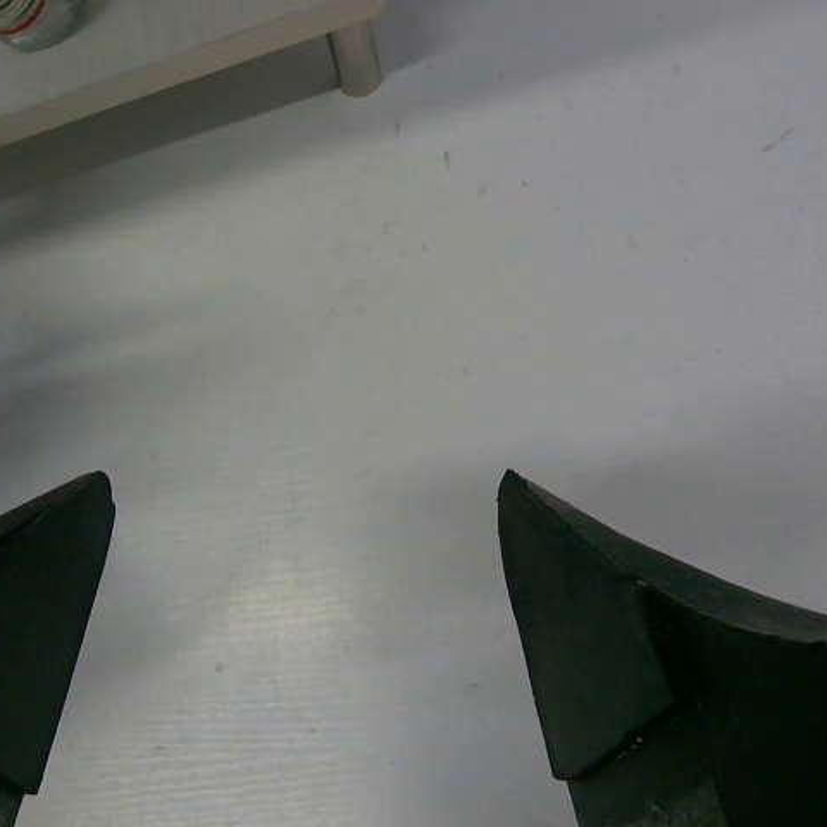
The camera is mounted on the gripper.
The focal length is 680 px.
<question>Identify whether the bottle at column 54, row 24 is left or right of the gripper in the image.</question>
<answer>left</answer>
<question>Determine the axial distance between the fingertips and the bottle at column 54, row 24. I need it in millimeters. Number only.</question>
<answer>294</answer>
